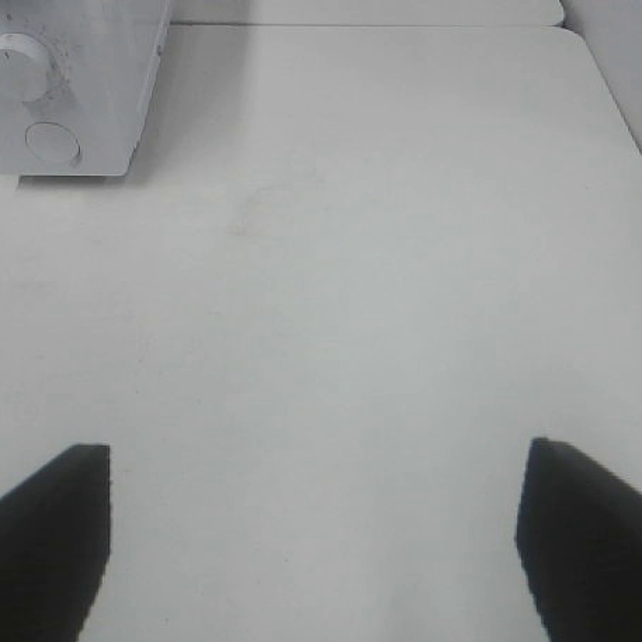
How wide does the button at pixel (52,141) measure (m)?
Approximately 0.034m
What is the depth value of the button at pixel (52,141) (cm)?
Approximately 48.6cm
